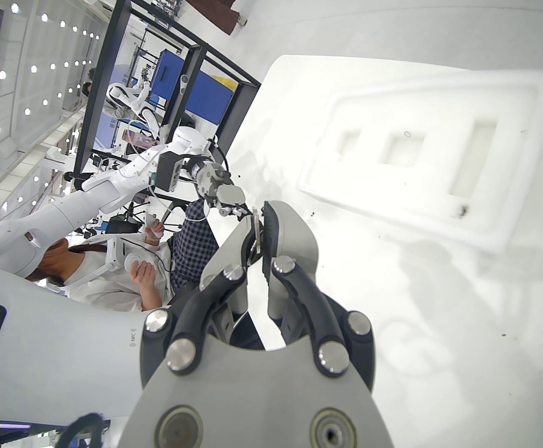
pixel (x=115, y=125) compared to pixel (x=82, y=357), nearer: pixel (x=82, y=357)
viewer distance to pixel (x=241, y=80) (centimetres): 119.1
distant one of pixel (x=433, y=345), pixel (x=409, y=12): pixel (x=409, y=12)
